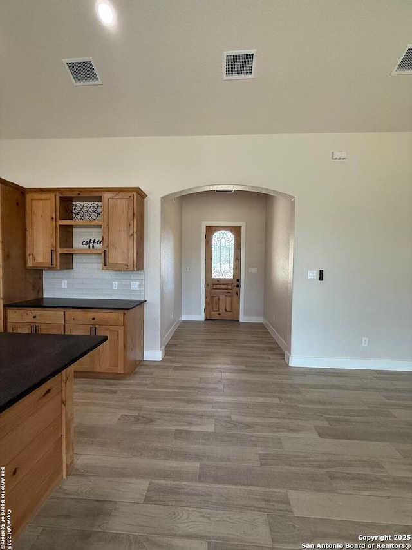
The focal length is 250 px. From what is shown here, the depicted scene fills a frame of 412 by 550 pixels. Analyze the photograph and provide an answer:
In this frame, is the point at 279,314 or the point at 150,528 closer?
the point at 150,528

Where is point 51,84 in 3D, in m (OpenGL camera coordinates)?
(-1.79, 2.19, -2.87)

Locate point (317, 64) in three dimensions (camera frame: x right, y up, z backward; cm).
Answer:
(115, 217, -257)

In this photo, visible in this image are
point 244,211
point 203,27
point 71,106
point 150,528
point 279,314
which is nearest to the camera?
point 150,528

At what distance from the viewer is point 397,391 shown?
9.48 feet

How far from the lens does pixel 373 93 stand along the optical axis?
2857 millimetres

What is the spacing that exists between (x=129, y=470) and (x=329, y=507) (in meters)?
1.29

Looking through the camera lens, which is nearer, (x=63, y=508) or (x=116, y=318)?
(x=63, y=508)

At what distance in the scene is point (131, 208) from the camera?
3.24 m

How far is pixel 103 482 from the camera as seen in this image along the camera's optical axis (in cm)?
162

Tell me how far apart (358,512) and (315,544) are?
14.3 inches

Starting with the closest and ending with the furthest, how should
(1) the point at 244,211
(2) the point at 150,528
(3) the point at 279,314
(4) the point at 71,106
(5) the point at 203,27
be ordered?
(2) the point at 150,528 → (5) the point at 203,27 → (4) the point at 71,106 → (3) the point at 279,314 → (1) the point at 244,211

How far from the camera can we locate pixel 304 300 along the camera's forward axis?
11.5ft

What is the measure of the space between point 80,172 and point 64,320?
2.09 m

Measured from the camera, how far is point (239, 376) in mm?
3203

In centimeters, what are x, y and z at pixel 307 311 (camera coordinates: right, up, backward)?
(143, -52, -352)

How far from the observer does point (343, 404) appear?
2592 millimetres

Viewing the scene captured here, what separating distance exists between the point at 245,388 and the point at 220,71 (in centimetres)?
351

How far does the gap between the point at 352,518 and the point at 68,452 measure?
1.79 m

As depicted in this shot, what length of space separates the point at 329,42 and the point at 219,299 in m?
5.04

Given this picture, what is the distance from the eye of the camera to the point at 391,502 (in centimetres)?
152

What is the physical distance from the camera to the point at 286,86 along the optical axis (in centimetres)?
279

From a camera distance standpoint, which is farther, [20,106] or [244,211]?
[244,211]
